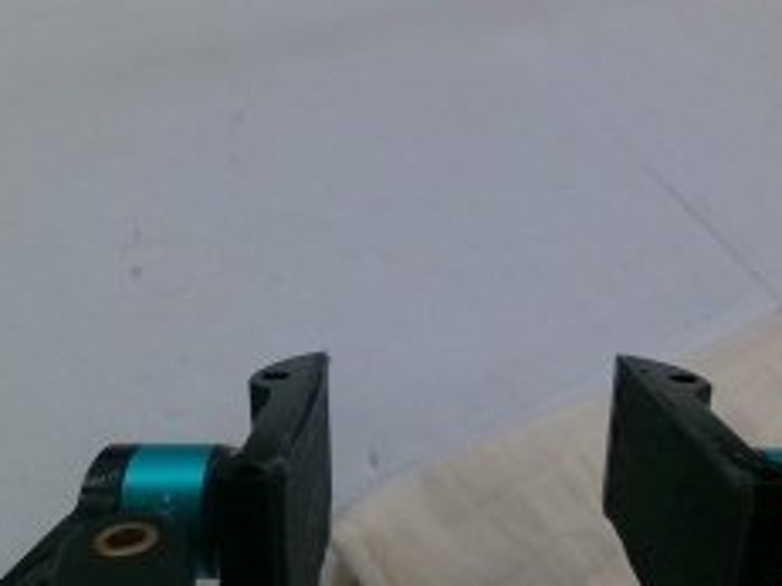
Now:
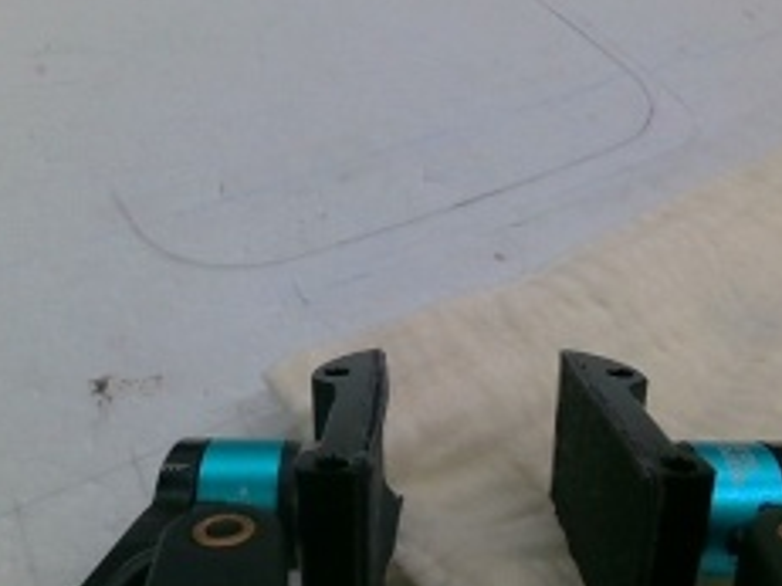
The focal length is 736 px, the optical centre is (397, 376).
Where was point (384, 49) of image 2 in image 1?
[509, 240]
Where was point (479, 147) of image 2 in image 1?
hidden
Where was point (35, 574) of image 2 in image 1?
out of view
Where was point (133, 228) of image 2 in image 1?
hidden
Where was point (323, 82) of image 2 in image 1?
[454, 291]
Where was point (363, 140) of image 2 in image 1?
[513, 378]
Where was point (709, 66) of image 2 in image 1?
out of view
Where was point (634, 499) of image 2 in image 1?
on the gripper
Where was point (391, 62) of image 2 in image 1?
[520, 260]
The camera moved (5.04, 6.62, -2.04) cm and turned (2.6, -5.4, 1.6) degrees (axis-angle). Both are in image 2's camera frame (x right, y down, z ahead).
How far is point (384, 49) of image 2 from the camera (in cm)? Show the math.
Match in image 1: (509, 240)
Lens distortion: small
With the camera's turn undone = (509, 240) rotated by (-2.6, 5.4, -1.6) degrees = (577, 268)
Disparity in y = 268 - 49 = 219 px
Pixels from centre = 268 - 376 = -108 px
Depth = (focal length × move down - pixels from centre × move ahead) / disparity = (736 × 6.62 - (-108) × (-2.04)) / 219 = (4872.32 - 220.32) / 219 = 4652 / 219 = 21.2 cm
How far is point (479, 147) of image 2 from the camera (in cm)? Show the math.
Match in image 1: hidden, so can't triangulate
Depth by eye ≈ 18.5 cm
